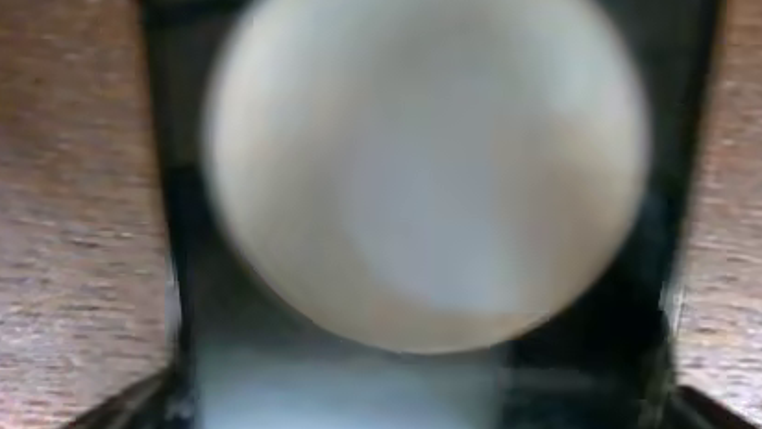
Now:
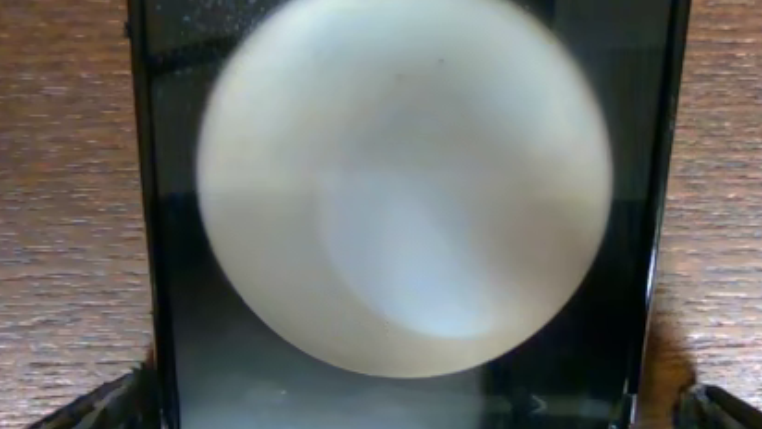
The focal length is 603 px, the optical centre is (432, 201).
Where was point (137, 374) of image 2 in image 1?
on the gripper
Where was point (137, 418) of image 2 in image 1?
on the gripper
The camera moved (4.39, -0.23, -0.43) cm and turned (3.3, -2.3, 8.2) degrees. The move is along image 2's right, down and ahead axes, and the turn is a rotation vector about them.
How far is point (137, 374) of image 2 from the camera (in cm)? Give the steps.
Same point in image 1: it moves with the camera, so can't triangulate
Estimated depth ≈ 8.9 cm
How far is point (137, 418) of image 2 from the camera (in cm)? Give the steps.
Same point in image 1: it moves with the camera, so can't triangulate
Estimated depth ≈ 8.6 cm
